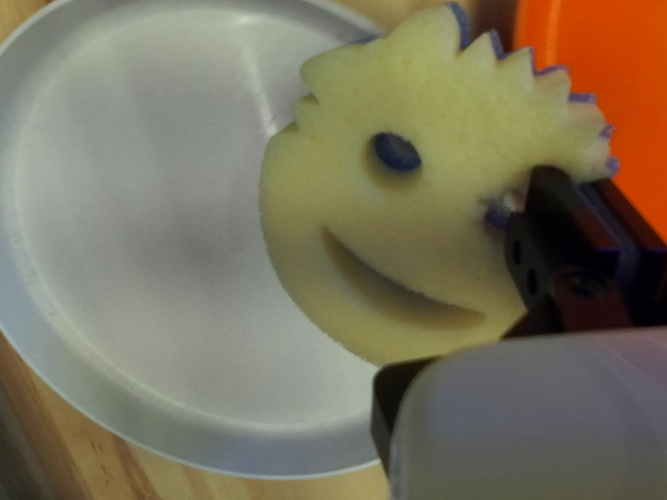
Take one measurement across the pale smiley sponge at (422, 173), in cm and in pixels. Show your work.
True size ≈ 9.5 cm
Edge pixels: (322, 330), (502, 50)
Size in pixels = √((502 − 322)² + (330 − 50)²) = 333 px
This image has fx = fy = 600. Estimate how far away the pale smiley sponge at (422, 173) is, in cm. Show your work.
Depth = focal length × true size ÷ size in pixels = 600 × 9.5 ÷ 333 = 17.1 cm
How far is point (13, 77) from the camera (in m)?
0.247
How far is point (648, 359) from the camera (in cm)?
7.6
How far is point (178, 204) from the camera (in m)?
0.274
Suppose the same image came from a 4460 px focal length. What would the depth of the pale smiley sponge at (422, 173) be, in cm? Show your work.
Depth = focal length × true size ÷ size in pixels = 4460 × 9.5 ÷ 333 = 127.2 cm
